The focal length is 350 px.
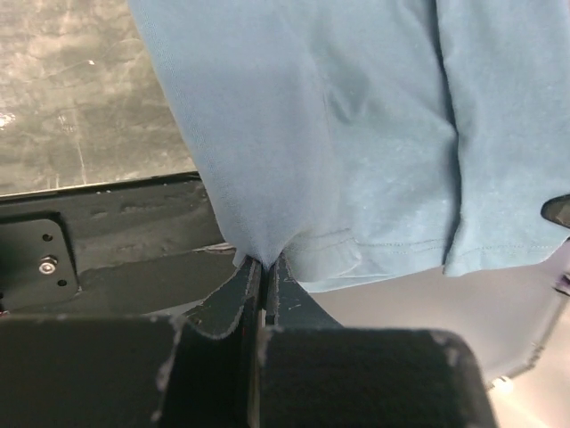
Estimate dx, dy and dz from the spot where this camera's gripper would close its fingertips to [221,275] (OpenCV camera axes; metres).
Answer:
(-0.052, 0.038, 0.177)

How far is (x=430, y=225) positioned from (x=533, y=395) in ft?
2.891

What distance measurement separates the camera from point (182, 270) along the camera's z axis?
1.007 ft

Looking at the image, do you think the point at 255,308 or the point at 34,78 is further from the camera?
the point at 34,78

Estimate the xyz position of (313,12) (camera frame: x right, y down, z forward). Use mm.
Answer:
(20, -135, 230)

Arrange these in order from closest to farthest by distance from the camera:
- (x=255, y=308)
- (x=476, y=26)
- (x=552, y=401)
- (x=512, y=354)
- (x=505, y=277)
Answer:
(x=255, y=308) < (x=476, y=26) < (x=505, y=277) < (x=512, y=354) < (x=552, y=401)

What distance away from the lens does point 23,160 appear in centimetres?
22.8

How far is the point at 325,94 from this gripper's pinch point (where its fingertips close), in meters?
0.144

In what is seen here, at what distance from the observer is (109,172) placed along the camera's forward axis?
25.3 cm

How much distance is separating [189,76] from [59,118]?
0.377 feet

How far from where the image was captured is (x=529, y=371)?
82.7cm

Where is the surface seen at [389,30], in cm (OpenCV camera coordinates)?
(7.5, -13.1, 24.4)

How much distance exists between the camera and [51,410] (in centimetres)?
2.9

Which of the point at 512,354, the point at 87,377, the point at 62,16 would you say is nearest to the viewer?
the point at 87,377

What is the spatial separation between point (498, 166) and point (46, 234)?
1.058 feet

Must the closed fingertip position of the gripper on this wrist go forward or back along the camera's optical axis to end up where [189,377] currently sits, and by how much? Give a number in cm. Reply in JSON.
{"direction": "back", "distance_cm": 10.8}

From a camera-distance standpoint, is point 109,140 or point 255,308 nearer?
point 255,308

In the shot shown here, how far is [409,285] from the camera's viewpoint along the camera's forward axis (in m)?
0.460

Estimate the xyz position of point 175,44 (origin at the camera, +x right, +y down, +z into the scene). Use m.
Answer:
(-0.054, -0.086, 0.173)

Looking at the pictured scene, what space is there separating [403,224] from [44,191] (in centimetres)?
25.7

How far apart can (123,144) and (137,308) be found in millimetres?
146

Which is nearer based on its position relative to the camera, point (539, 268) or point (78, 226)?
point (78, 226)

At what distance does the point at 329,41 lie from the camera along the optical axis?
0.236m

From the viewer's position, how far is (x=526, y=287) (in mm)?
615

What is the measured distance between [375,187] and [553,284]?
62.0 centimetres

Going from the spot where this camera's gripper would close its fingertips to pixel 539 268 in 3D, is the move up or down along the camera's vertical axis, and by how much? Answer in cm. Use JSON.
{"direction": "down", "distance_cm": 7.4}

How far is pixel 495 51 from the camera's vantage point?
0.743ft
